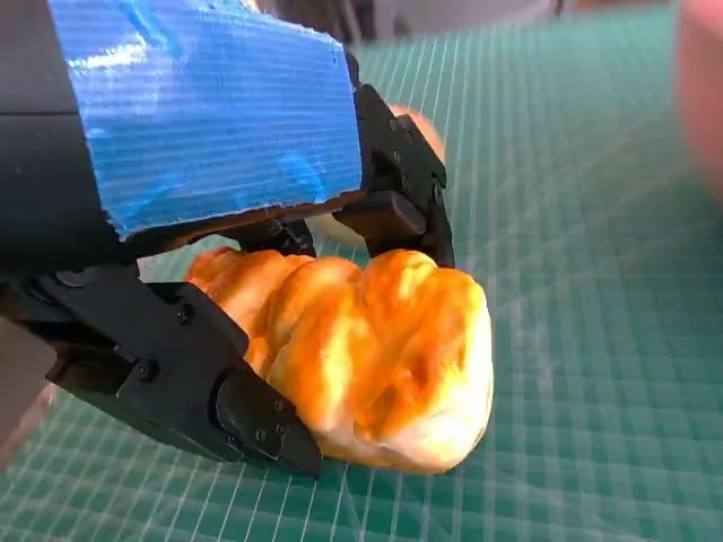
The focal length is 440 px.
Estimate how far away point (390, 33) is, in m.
1.026
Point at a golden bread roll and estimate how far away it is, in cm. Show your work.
Position in the image: (377, 350)
Endpoints: (338, 458), (341, 259)
Span in the image = √((341 - 338)² + (458 - 259)²) = 199 px
Physical span ≈ 5.5 cm
Distance from the camera = focal length × physical span / span in the image = 440 × 5.5 / 199 = 12.2 cm
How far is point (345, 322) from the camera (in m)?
0.123
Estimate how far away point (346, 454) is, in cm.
11.6
